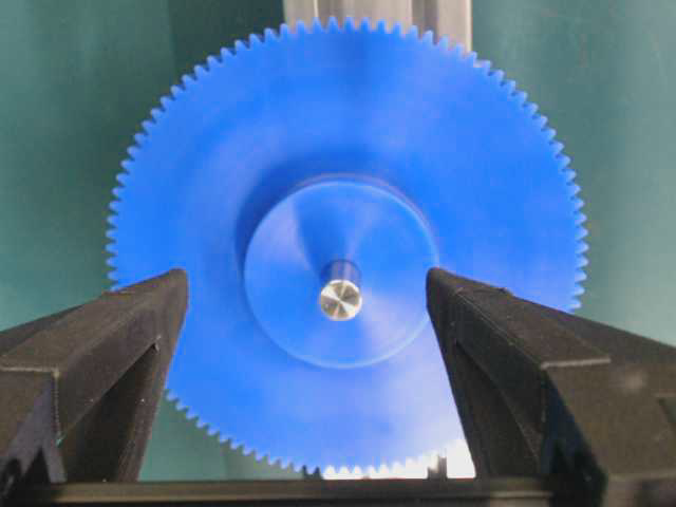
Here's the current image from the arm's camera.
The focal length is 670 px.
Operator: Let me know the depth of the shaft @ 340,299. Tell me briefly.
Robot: In camera coordinates, the shaft @ 340,299 has a depth of 19.4 centimeters.
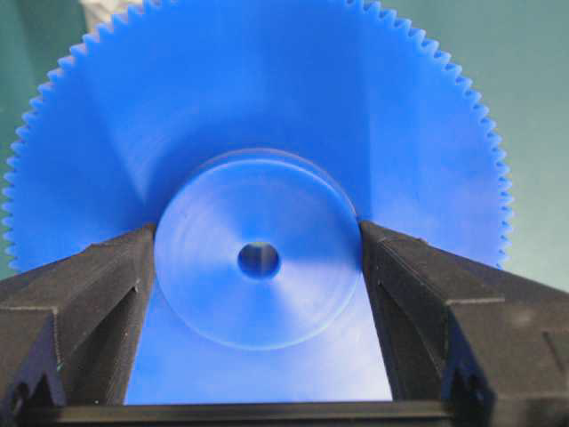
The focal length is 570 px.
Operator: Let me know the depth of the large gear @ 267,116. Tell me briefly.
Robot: In camera coordinates, the large gear @ 267,116 has a depth of 17.8 centimeters.
